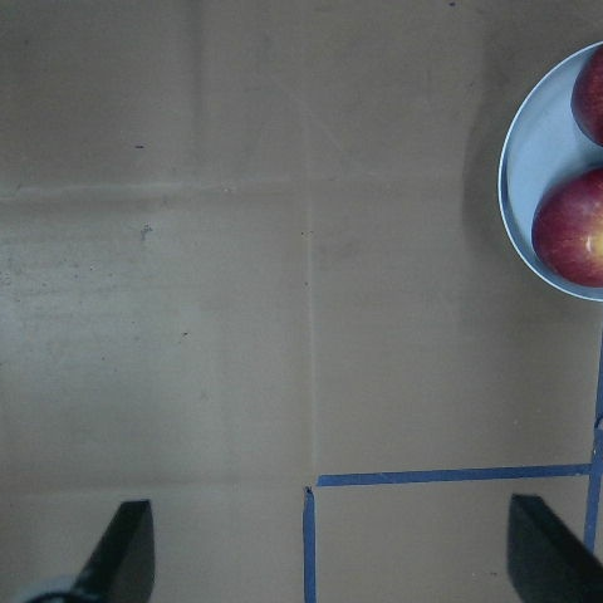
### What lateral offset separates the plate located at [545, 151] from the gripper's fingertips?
Looks like 17.4 cm to the right.

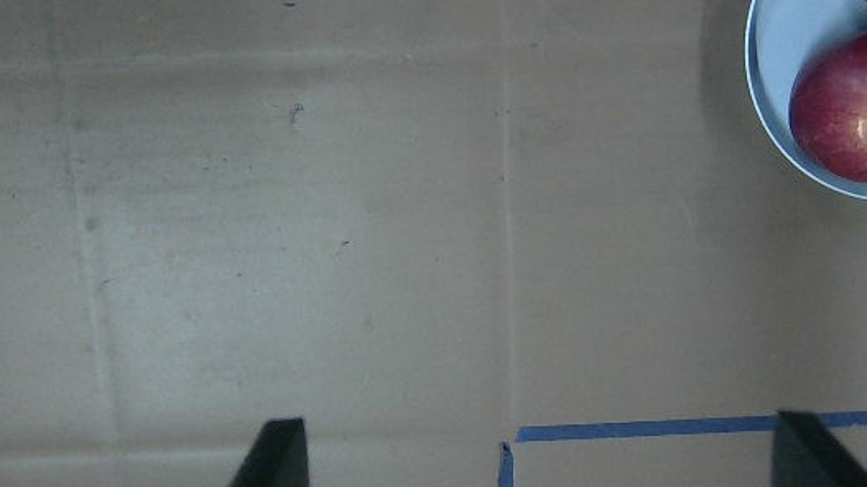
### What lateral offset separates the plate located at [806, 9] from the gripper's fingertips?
Looks like 17.1 cm to the right.

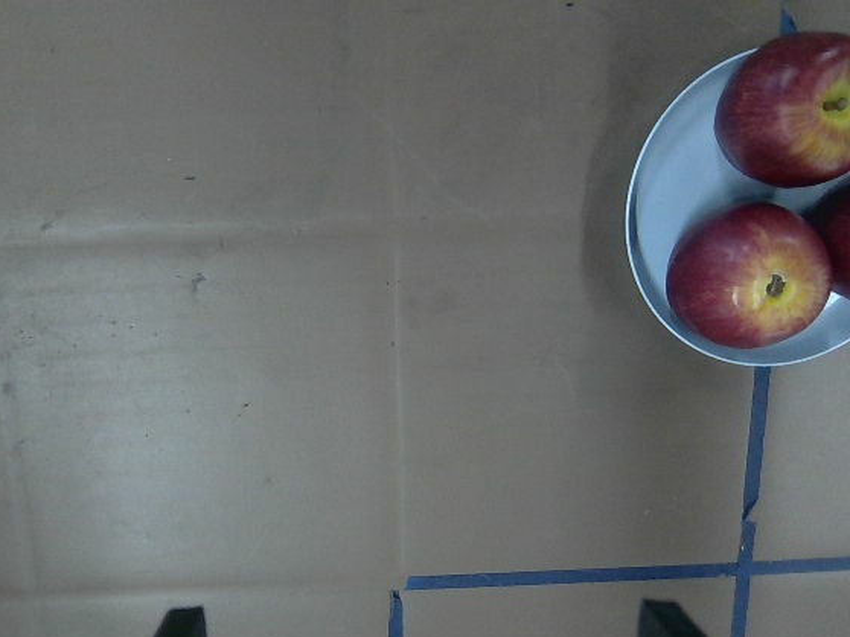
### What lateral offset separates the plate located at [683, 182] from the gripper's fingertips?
Looks like 17.3 cm to the right.

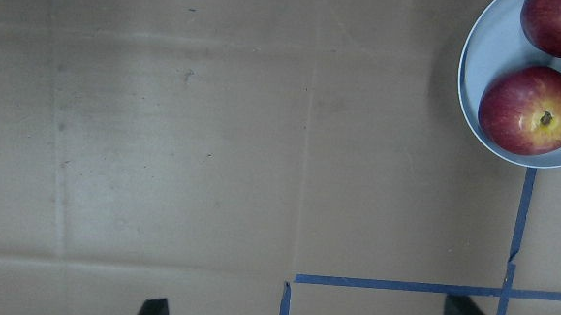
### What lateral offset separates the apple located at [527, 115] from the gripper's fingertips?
Looks like 20.2 cm to the right.

